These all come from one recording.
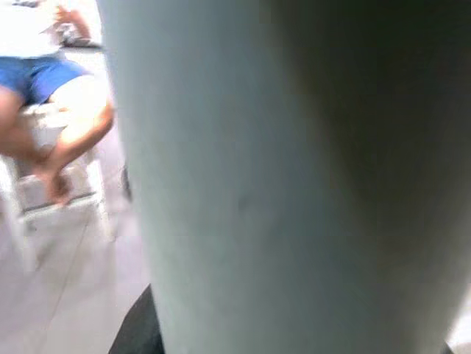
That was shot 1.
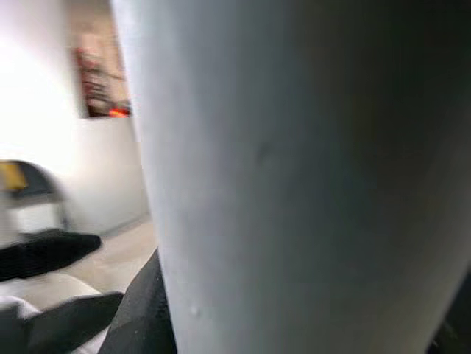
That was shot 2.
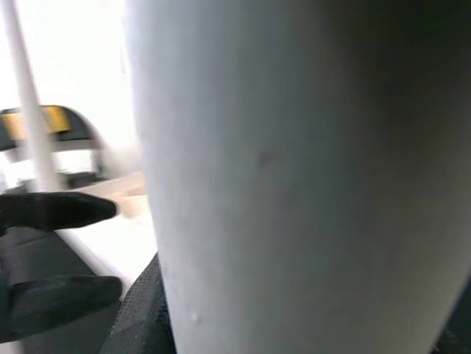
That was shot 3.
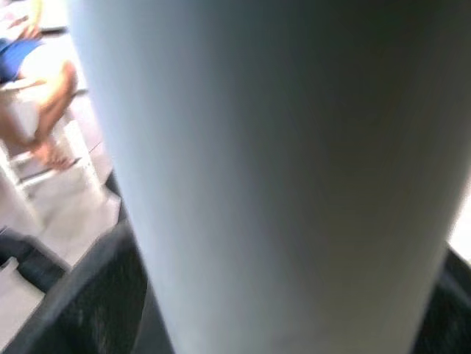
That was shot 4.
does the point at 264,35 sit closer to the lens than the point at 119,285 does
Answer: yes
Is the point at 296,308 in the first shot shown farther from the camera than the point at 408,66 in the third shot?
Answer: yes
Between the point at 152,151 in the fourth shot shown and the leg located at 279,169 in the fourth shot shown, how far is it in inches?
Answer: 1
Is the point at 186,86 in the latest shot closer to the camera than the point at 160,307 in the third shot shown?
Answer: yes
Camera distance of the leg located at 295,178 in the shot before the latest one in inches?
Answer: 2
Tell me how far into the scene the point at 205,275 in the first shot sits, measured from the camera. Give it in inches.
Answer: 3
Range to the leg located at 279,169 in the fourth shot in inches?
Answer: 2
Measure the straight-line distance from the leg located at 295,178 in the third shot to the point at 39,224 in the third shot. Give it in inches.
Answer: 10
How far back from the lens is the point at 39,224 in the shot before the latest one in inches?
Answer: 9
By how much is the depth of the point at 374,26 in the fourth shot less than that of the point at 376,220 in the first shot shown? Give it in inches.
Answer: 1
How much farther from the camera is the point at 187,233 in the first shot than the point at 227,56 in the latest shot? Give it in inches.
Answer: 1
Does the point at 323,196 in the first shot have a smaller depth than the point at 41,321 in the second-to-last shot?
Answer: yes
